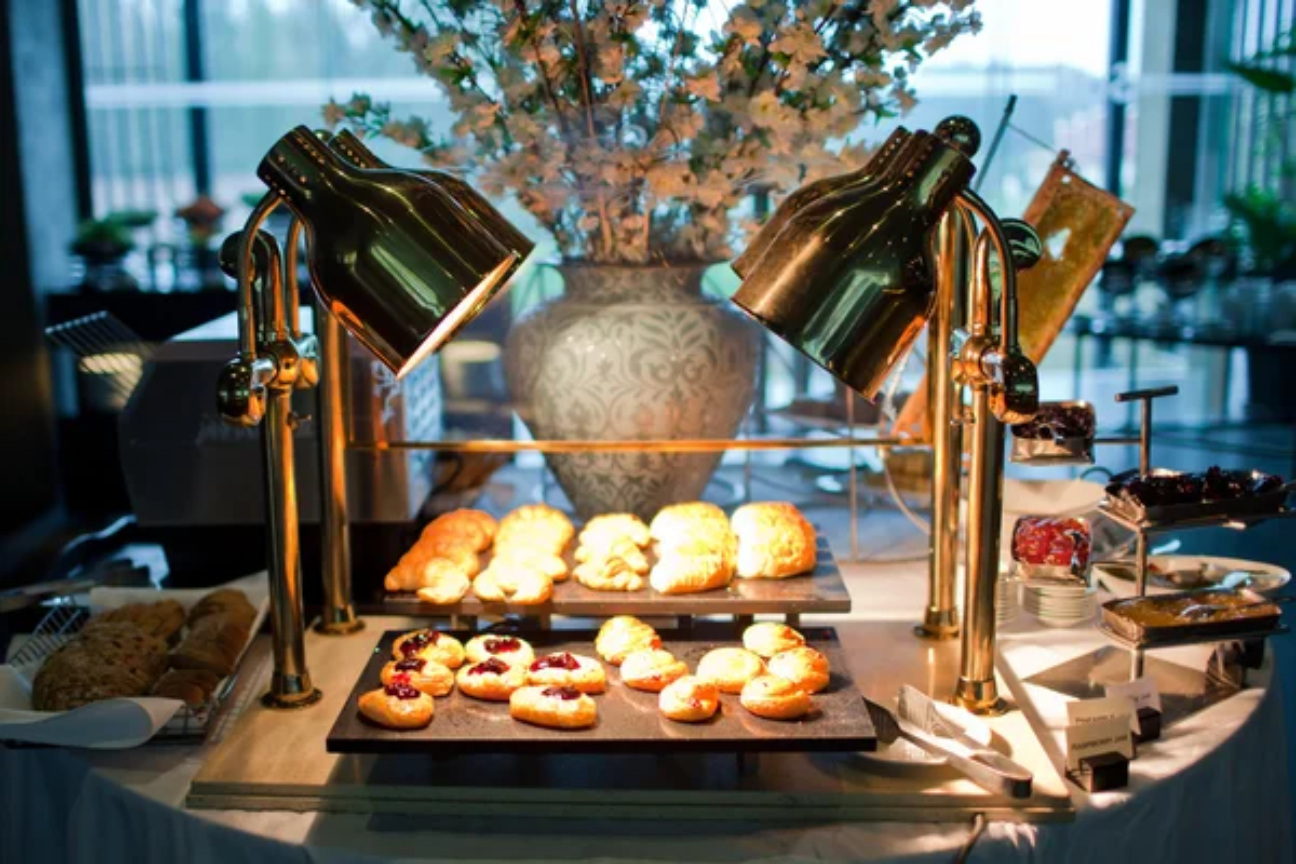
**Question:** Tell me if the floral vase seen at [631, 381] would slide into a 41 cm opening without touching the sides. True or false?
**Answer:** true

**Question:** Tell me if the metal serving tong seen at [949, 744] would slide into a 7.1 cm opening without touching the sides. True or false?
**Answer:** true

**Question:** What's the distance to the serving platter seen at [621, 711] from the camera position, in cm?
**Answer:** approximately 209.8 cm

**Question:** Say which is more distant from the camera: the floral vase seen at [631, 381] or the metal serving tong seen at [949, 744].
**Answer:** the floral vase

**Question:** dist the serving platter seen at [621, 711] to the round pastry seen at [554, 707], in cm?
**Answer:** approximately 8.1 cm

